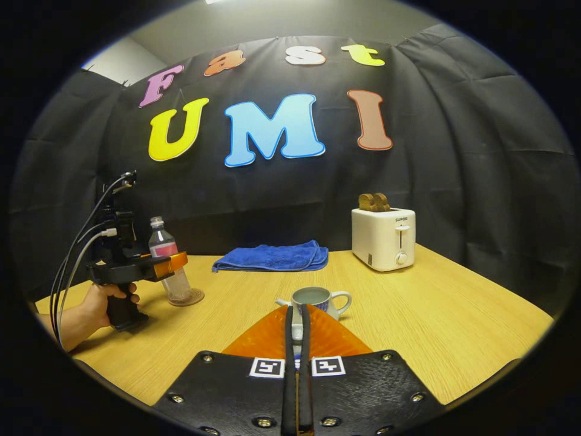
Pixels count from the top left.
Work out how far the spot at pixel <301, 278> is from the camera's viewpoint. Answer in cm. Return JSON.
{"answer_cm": 47.3}
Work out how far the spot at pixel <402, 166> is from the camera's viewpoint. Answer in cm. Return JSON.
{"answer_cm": 63.0}
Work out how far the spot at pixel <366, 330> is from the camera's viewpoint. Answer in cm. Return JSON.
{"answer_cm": 22.9}
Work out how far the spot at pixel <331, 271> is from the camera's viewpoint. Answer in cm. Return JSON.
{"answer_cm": 50.1}
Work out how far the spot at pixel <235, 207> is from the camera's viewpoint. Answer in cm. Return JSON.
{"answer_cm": 67.3}
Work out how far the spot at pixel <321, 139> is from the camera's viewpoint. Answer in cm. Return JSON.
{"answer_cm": 62.6}
